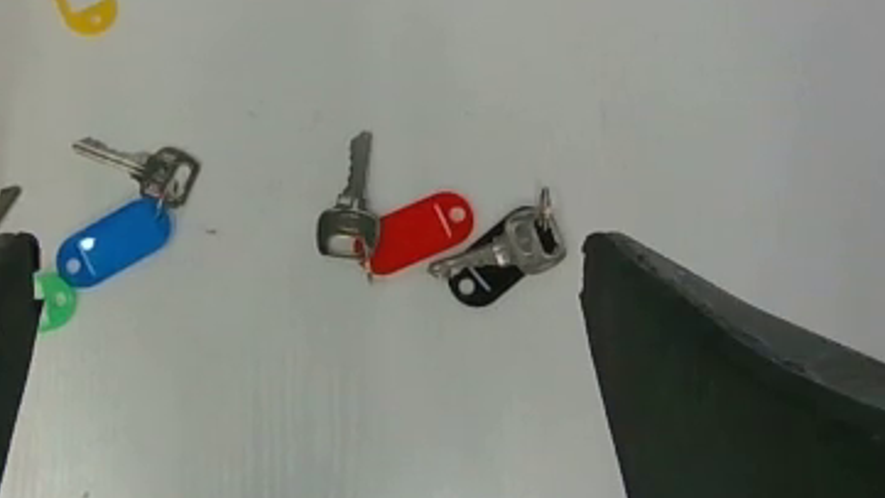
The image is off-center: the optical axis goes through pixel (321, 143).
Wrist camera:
**Question:** Write the position of the red-tagged key relative to the camera as x, y, z, in m, using the axes x right, y forward, z up.
**Answer:** (0.041, 0.371, -0.032)

